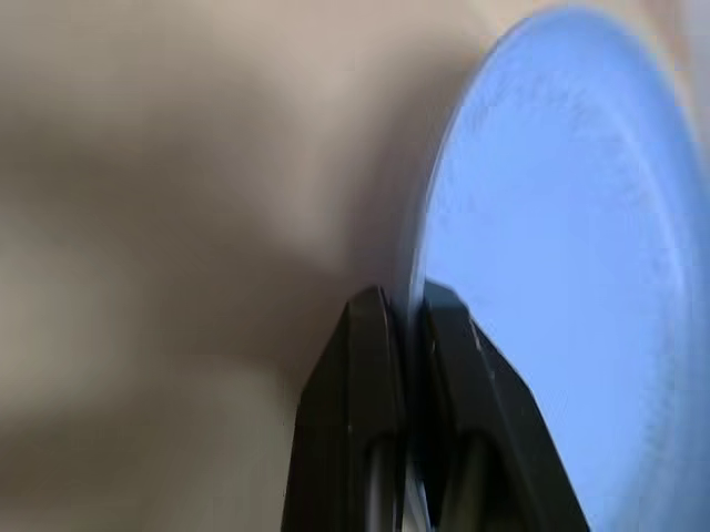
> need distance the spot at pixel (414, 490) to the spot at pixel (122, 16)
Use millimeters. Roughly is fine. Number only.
110
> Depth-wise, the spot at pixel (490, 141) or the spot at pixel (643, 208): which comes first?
spot at pixel (490, 141)
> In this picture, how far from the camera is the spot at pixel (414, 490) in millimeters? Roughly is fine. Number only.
73
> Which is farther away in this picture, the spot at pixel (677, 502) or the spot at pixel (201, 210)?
spot at pixel (677, 502)
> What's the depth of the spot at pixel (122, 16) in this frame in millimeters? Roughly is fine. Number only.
92
